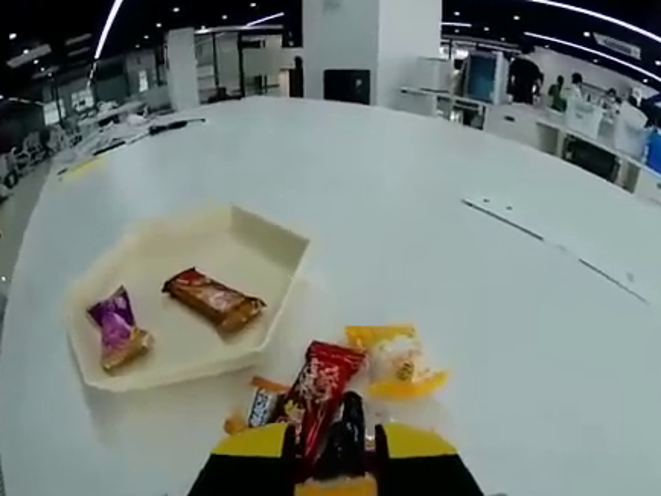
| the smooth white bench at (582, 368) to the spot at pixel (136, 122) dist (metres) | 1.616 |
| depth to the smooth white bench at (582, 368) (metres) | 0.175 |
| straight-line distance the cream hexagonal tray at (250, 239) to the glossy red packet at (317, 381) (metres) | 0.167 |
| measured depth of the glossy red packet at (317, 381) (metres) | 0.170 |
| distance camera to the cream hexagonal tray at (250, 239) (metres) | 0.298 |
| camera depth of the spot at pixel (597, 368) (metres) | 0.173 |
